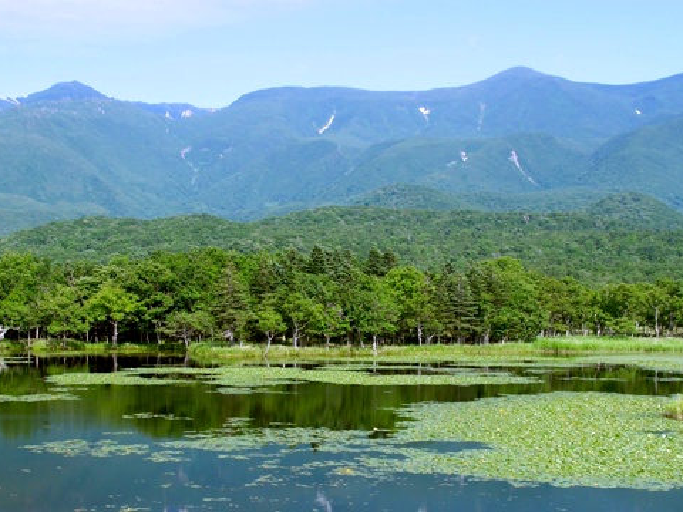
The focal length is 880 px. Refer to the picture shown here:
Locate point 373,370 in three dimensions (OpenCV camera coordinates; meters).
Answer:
(2.82, 10.16, 78.58)

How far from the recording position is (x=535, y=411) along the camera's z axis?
4935cm

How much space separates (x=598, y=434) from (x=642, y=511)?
1242cm

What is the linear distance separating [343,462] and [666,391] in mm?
34851

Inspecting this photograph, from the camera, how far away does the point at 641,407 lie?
5260 cm

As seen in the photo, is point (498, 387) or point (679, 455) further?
point (498, 387)

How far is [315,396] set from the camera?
189 feet

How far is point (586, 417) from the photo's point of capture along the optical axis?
47701mm

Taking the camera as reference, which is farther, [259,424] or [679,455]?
[259,424]

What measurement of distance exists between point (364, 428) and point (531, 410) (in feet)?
35.5

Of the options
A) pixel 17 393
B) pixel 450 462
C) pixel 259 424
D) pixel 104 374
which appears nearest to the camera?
pixel 450 462

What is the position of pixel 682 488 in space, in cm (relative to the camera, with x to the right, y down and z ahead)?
(1218, 833, 3221)

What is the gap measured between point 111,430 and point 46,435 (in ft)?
10.6

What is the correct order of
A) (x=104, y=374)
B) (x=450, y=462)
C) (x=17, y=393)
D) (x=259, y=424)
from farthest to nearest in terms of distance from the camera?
(x=104, y=374), (x=17, y=393), (x=259, y=424), (x=450, y=462)

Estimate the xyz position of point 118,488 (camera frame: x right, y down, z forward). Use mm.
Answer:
(-8060, 8424, 31668)

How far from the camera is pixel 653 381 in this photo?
71.2 m

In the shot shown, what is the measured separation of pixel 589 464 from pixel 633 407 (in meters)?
18.7

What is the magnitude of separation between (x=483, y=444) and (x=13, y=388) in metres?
35.7

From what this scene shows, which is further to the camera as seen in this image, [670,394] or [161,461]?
[670,394]

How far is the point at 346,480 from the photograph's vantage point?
32.9 meters

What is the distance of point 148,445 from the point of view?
1558 inches

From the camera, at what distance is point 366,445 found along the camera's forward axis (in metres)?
39.8

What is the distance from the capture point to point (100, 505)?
29.2 m
